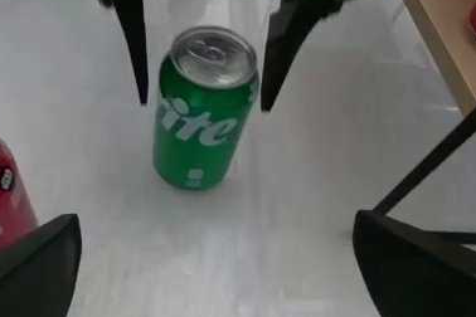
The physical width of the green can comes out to 6.1 cm.
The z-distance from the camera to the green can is 25.2 cm.
